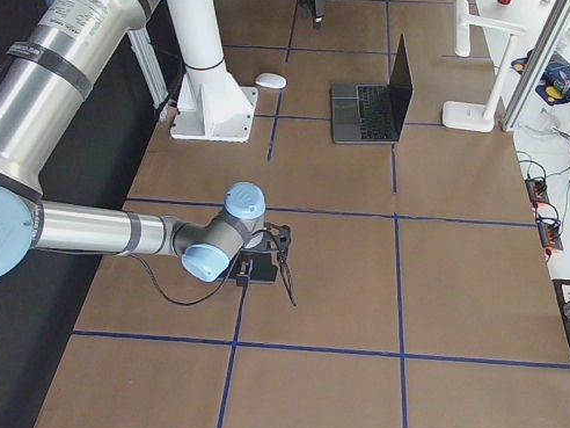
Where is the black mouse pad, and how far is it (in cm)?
(250, 267), 99.3 cm
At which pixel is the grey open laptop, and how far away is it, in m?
(368, 114), 1.474 m
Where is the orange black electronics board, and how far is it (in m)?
(548, 231), 1.290 m
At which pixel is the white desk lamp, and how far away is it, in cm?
(461, 115), 145.4 cm
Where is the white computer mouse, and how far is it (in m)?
(271, 80), 1.561 m
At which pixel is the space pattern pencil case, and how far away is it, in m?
(560, 80), 1.727 m
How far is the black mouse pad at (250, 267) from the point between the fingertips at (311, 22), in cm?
84.7
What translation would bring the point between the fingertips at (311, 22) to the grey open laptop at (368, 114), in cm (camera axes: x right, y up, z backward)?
19.8, -26.7, -10.3
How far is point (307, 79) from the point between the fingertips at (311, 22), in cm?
25.3
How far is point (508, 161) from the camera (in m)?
1.361
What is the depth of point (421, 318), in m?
1.059
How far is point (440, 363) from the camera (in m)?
0.997
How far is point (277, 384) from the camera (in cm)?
96.9
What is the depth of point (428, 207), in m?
1.258
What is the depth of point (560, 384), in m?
0.967
